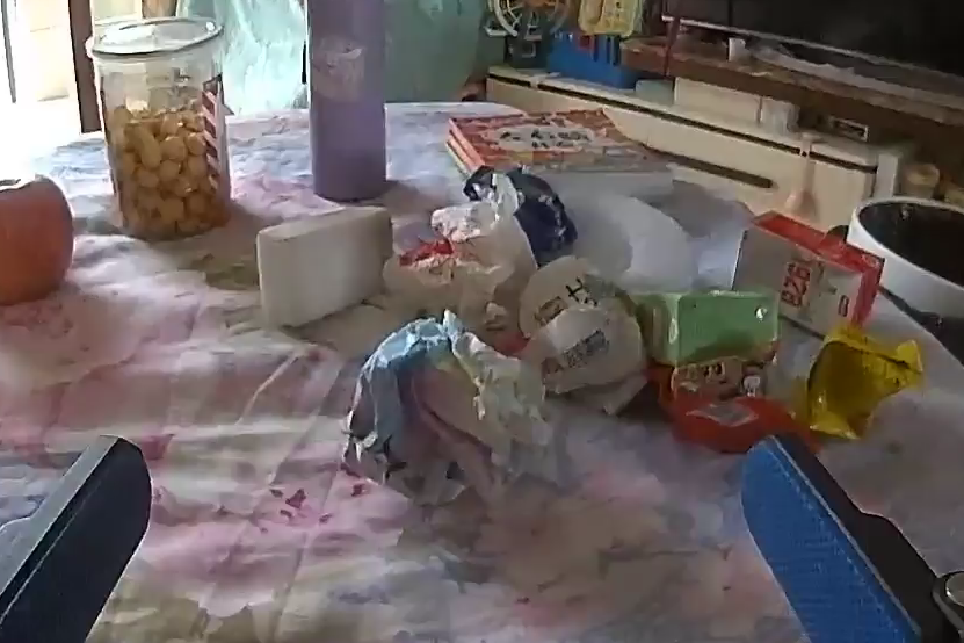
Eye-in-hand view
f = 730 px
<question>If this photo were flipped upside down, would the purple flask appear above the white block @ (319, 265)?</question>
<answer>no</answer>
<question>Which half of the photo should I crop off to remove the apple, left or right?</question>
<answer>left</answer>
<question>Drag the apple horizontally toward the nearest side edge of the frame. Which of its sides is at the front, left or right?</question>
<answer>left</answer>
<question>Scanning the photo from top to bottom, which of the apple or the purple flask would you reach last?</question>
<answer>the apple</answer>
